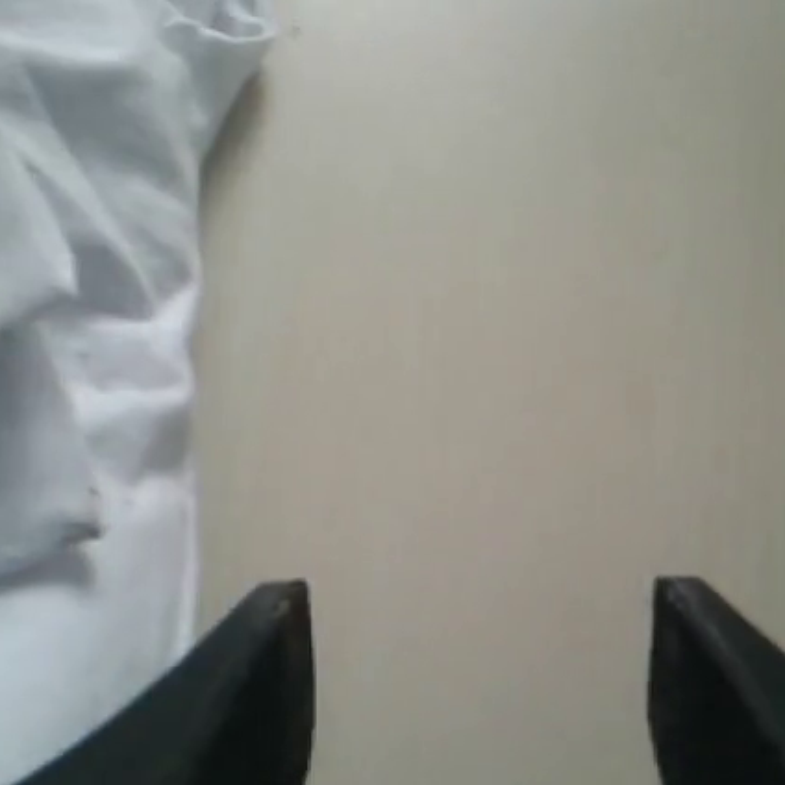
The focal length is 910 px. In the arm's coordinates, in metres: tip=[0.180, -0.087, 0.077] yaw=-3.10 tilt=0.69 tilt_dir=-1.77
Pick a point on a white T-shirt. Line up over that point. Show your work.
White T-shirt: pixel (17, 371)
Spot straight below the gripper: (397, 668)
Gap right in the picture ≈ -0.076 m
Gap up in the picture ≈ 0.049 m
Picture right, in the arm's axes = (cos(yaw), sin(yaw)) = (cos(-3.10), sin(-3.10)) = (-0.999, -0.042)
Picture up, in the arm's axes = (-sin(yaw), cos(yaw)) = (0.042, -0.999)
Move = gap right × picture right + gap up × picture up = -0.076 × (-0.999, -0.042) + 0.049 × (0.042, -0.999) = (0.078, -0.046) m
Target = tip + move = (0.180, -0.087) + (0.078, -0.046) = (0.258, -0.133) m
Distance to move = √(0.078² + (-0.046)²) = 0.091 m
Lined up before the move (within 0.02 m)? 0.091 ≥ 0.02, so no
